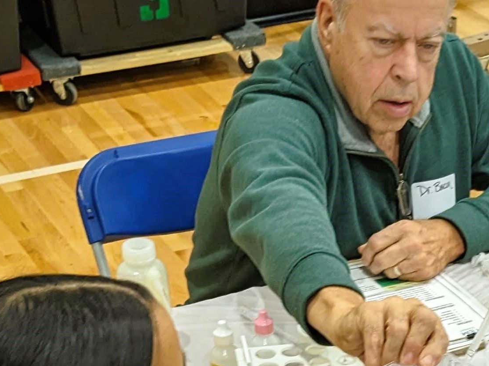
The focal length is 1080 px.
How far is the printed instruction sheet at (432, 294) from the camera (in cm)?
166.5
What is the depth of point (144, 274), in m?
1.70
